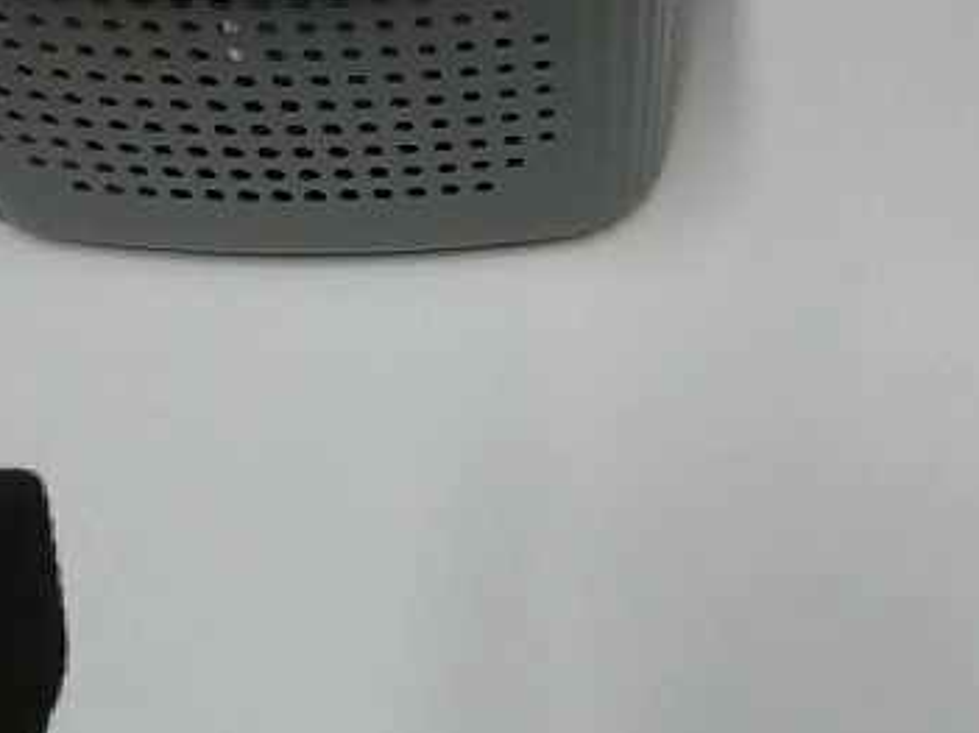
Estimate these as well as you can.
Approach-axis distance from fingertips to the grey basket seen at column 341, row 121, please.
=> 27.6 cm.
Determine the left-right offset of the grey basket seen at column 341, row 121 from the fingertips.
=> 7.3 cm left.
